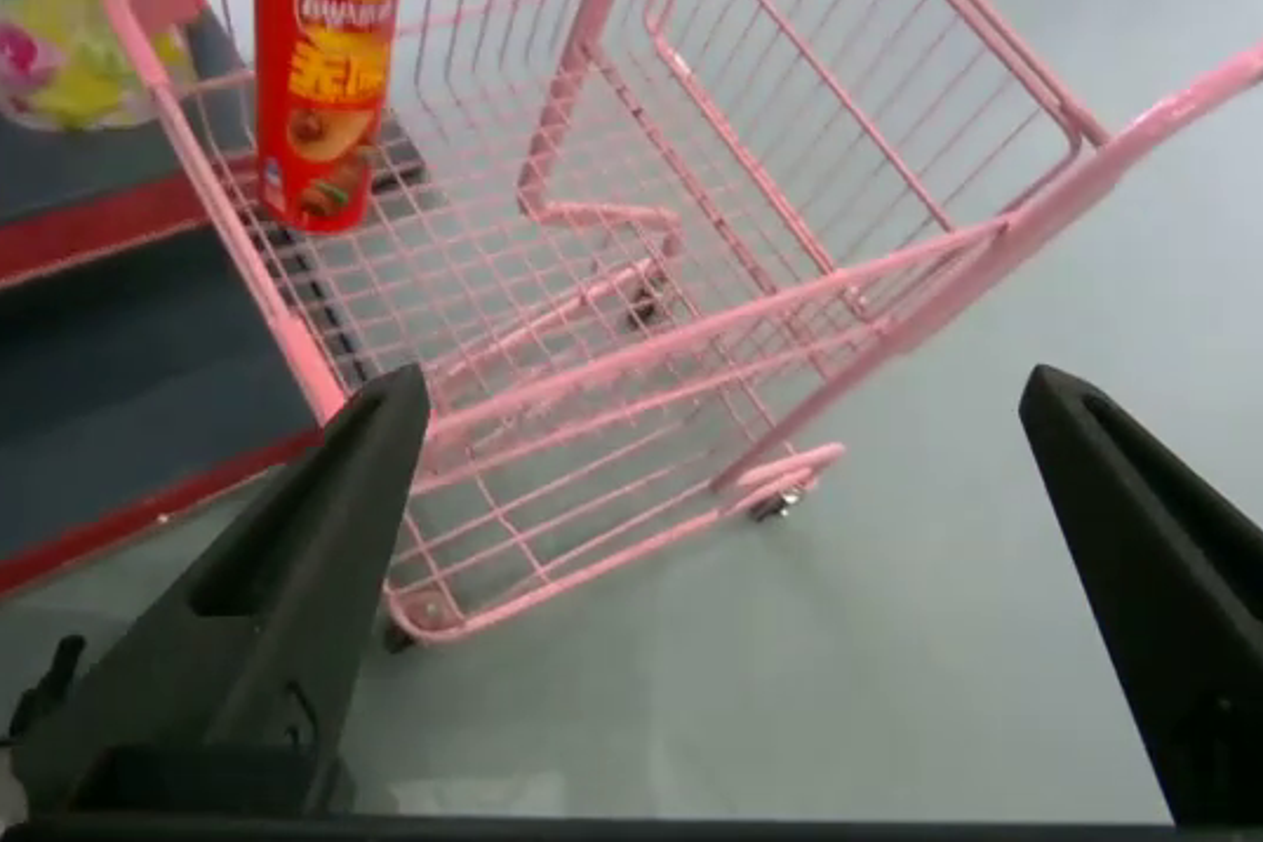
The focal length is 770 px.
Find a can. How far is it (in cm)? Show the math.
Pixel: (325, 102)
Edge pixels: (257, 115), (379, 115)
Apparent size = 379 - 257 = 122 px
True size ≈ 6.5 cm
Depth = focal length · true size / apparent size = 770 · 6.5 / 122 = 41.0 cm
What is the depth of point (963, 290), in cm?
50.1
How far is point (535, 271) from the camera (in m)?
1.178
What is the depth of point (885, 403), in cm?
127.2
